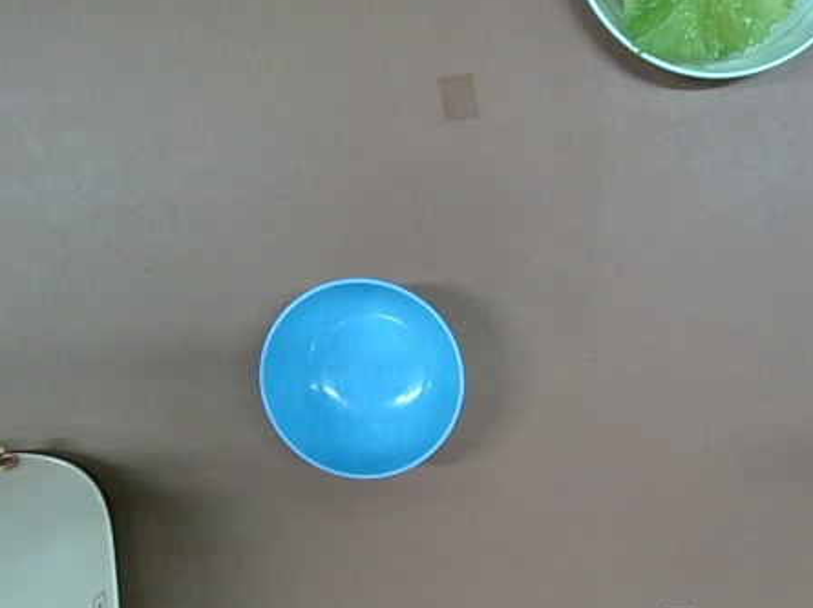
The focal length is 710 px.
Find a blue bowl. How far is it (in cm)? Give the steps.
Position in the image: (362, 360)
Opposite edges: (260, 377), (463, 377)
Size in the image = 463 - 260 = 203 px
Physical size ≈ 13.7 cm
Depth = focal length × physical size / size in the image = 710 × 13.7 / 203 = 47.9 cm
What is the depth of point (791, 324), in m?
0.51
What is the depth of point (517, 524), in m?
0.54
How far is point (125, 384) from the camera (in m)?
0.52
